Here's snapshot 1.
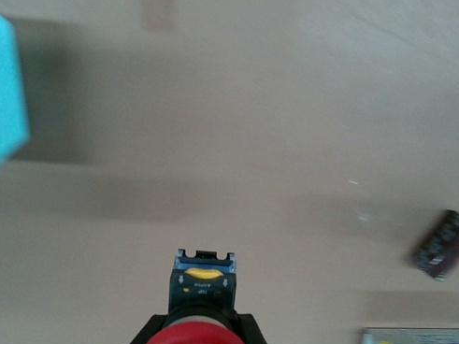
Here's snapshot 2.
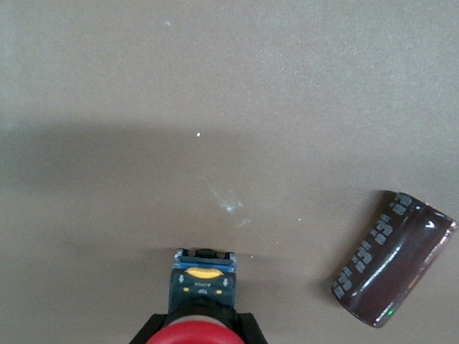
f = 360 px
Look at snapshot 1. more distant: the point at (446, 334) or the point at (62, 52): the point at (446, 334)
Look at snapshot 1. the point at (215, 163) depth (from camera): 31 centimeters
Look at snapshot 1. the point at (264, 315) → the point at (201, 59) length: 26 centimeters
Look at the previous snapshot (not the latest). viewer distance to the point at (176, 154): 31 centimeters
